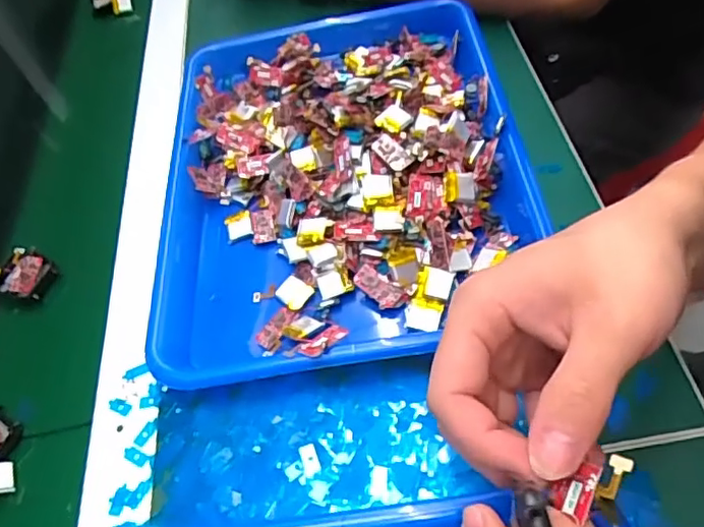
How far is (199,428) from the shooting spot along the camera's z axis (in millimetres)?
346

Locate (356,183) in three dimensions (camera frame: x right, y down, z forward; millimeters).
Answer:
(3, -54, 399)

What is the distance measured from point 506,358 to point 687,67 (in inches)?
25.21

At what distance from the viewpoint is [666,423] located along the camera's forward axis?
30.6 cm

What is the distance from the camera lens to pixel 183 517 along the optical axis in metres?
0.316

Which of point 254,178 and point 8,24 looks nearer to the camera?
point 254,178

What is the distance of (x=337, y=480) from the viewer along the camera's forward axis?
313mm

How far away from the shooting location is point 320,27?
0.520 metres

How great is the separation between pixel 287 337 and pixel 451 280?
0.346ft

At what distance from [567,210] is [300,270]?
7.64 inches

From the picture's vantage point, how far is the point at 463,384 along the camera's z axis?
0.216 metres

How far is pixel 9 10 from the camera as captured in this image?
1051 mm

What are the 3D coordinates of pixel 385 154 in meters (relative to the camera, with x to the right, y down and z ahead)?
(0.022, -0.072, 0.393)

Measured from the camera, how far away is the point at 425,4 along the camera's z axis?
0.508 meters

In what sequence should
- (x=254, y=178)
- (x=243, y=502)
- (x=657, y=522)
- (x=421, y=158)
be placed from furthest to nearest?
(x=254, y=178)
(x=421, y=158)
(x=243, y=502)
(x=657, y=522)

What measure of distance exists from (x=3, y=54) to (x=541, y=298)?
1205 millimetres

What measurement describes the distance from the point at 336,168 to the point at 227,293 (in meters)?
0.112

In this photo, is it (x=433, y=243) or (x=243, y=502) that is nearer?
(x=243, y=502)

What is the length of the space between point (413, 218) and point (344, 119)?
90 millimetres

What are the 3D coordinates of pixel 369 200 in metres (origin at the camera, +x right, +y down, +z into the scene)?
(0.011, -0.040, 0.384)

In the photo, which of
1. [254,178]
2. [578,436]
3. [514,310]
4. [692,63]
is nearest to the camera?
[578,436]

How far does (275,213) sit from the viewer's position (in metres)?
0.424

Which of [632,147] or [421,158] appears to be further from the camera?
[632,147]
